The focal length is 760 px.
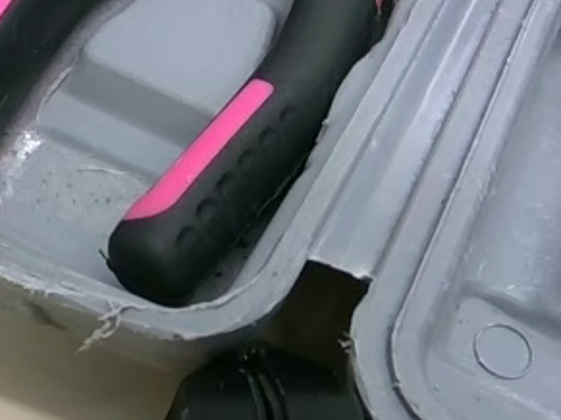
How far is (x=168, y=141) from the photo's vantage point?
111 mm

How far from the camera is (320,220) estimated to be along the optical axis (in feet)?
0.300

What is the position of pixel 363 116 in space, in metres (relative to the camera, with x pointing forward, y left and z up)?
(0.105, -0.011, 0.012)

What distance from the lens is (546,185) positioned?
110 mm

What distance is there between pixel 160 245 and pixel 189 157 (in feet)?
0.046

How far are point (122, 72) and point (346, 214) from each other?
0.046 m

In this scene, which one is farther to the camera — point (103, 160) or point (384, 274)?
point (103, 160)

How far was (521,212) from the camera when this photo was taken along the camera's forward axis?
0.348ft

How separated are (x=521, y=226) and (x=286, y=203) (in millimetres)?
33

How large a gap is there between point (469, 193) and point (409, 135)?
0.037ft

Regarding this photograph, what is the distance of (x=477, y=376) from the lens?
91 mm

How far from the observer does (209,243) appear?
9.4 cm

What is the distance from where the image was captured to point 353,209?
94mm

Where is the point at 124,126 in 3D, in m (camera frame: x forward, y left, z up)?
(0.113, 0.023, 0.012)

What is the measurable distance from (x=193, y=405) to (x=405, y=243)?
0.110ft

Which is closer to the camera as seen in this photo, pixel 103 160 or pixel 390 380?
pixel 390 380

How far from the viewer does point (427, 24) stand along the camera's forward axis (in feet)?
0.386

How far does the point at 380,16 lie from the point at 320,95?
0.067 ft

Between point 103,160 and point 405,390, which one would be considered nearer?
point 405,390

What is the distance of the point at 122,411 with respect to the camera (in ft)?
0.326

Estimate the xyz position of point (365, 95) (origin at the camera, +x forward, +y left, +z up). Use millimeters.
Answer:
(108, -11, 15)
